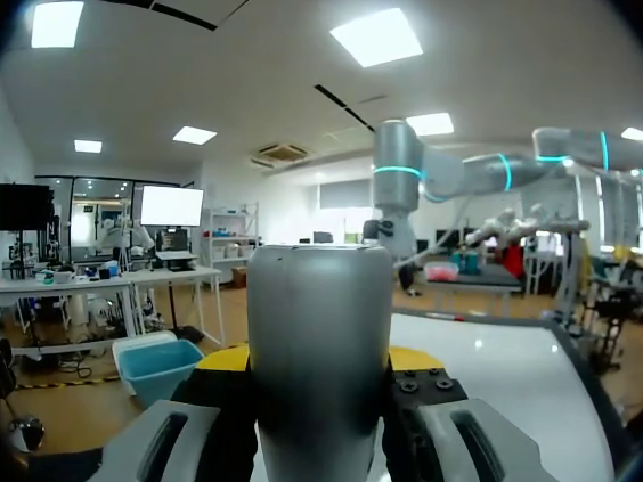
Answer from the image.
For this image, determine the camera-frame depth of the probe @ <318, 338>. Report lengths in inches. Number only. 2.7
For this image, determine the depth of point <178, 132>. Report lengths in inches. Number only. 115.2
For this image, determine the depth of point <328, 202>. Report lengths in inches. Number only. 241.9
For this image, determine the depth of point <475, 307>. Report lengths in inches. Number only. 107.6
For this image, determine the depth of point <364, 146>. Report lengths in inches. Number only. 158.5
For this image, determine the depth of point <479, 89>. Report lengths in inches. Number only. 72.0
